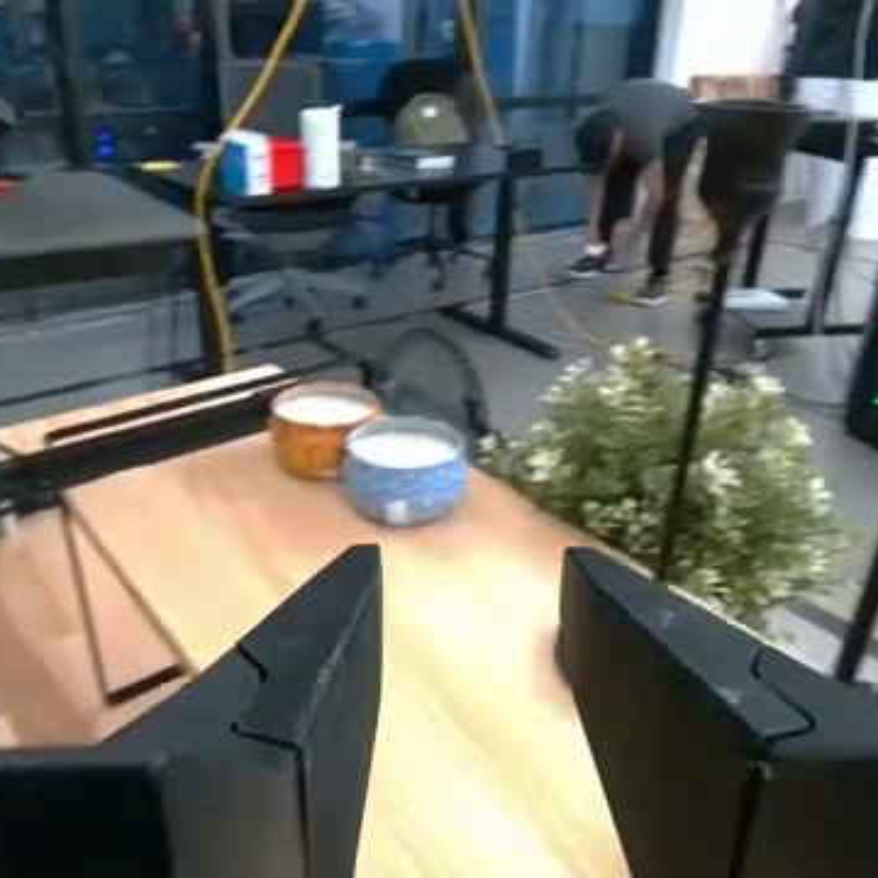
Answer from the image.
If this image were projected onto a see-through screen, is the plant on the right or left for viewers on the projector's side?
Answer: Right
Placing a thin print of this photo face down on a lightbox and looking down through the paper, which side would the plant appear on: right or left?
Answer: Left
